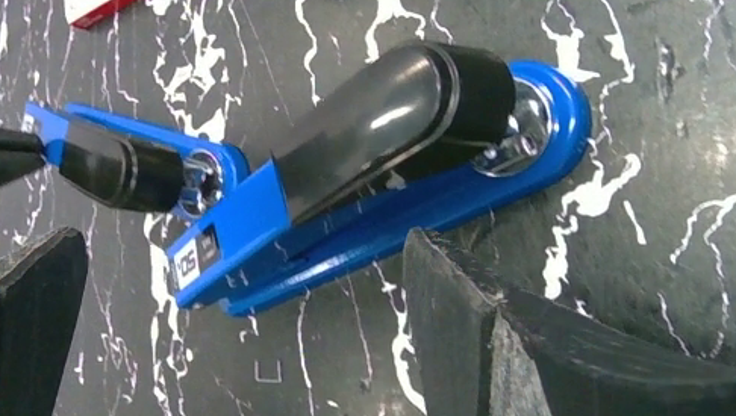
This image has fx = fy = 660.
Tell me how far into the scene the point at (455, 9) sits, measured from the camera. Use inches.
About 8.4 in from the camera.
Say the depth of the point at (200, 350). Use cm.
That's 27.7 cm.
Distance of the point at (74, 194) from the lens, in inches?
Roughly 13.7 in.
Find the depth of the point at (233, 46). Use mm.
Estimated at 276 mm.
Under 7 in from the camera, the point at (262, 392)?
No.
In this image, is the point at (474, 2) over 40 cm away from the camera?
No.
